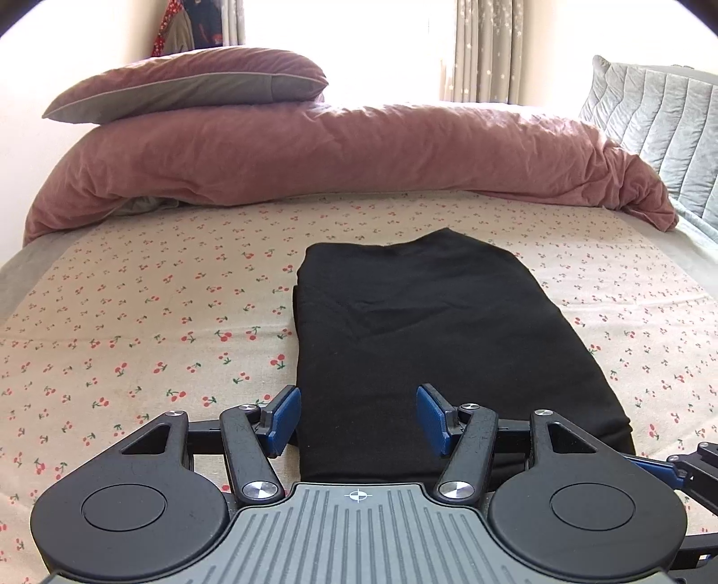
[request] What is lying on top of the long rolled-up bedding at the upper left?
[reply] A pillow
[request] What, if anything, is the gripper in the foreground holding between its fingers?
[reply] The gripper isn't holding anything, as its fingers are open.
[request] Is the distance from the camera to the point at <247, 219> greater than the distance to the point at <474, 391>?
[reply] Yes.
[request] What depth would a depth sensor at the camera report for the point seen at <426, 337>? (Unit: centimetres)
[reply] Roughly 25.4 centimeters.
[request] Identify the one closer to the camera: the point at <122, 202> or the point at <294, 533>.
[reply] the point at <294, 533>
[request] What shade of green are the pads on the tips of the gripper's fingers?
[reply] They're blue, not green.
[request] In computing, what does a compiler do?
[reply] It translates source code written by a programmer into a lower-level form, such as machine code.
